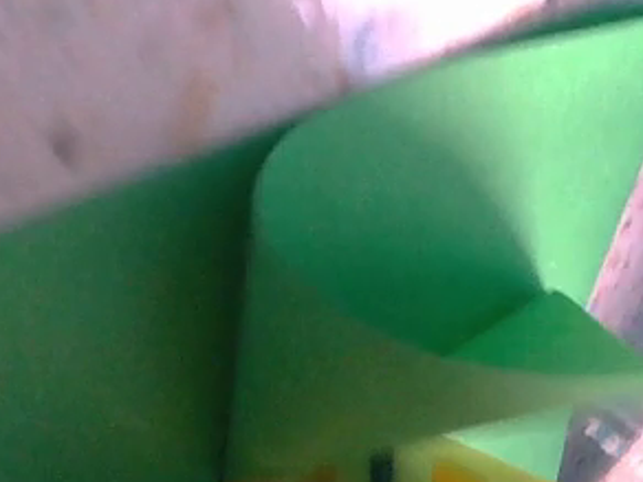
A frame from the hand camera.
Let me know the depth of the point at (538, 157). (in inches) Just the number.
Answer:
3.5
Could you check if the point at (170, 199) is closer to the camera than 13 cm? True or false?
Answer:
True
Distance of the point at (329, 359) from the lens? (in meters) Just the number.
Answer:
0.072
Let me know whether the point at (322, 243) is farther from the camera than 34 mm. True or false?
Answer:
True
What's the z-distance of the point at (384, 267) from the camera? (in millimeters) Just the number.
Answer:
79
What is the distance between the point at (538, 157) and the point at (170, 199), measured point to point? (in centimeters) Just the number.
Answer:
4.6
